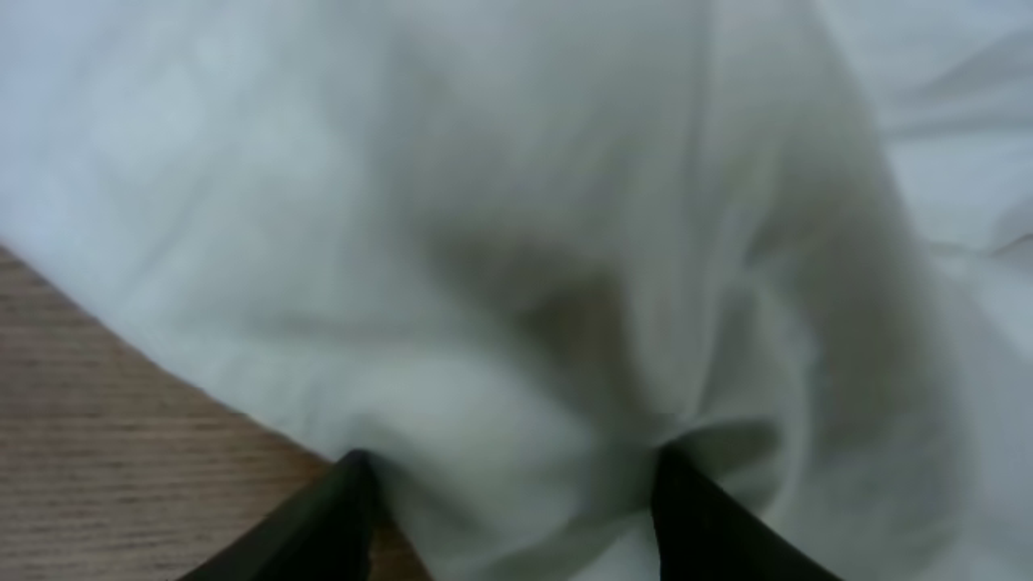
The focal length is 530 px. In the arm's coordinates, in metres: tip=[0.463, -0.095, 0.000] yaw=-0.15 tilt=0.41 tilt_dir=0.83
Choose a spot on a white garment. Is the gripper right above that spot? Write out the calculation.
White garment: pixel (496, 233)
Spot straight below the gripper: (503, 462)
Error right in the picture ≈ -0.001 m
Error up in the picture ≈ 0.044 m
Picture right, in the arm's axes = (cos(yaw), sin(yaw)) = (cos(-0.15), sin(-0.15)) = (0.989, -0.149)
Picture up, in the arm's axes = (-sin(yaw), cos(yaw)) = (0.149, 0.989)
Move = error right * picture right + error up * picture up = -0.001 * (0.989, -0.149) + 0.044 * (0.149, 0.989) = (0.006, 0.044) m
New position = tip + move = (0.463, -0.095) + (0.006, 0.044) = (0.469, -0.051) m
Length of the move = sqrt(0.006^2 + 0.044^2) = 0.044 m
Lined up (within 0.02 m)? 0.044 >= 0.02, so no
